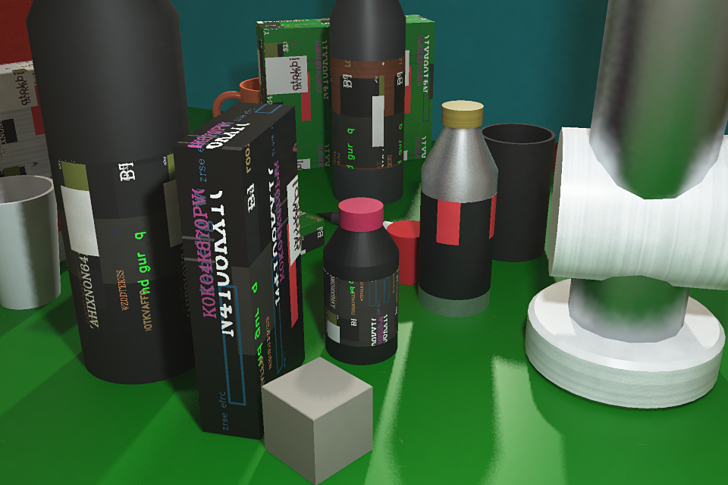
### How much distance lies between the bottle at <457, 216> and the block at <318, 419>, point to point?
21.3 cm.

### What's the depth of the surface at <705, 295> in this frame?
64.4 cm.

### Looking at this photo, what's the depth of the block at <318, 419>?
42.4 cm.

### Estimate, in the real 3D scene, the distance from the mug at <520, 188> to the surface at <638, 361>.
22.4 cm.

### So which is further, the surface at <597, 48> or the mug at <520, 188>?
The surface at <597, 48>.

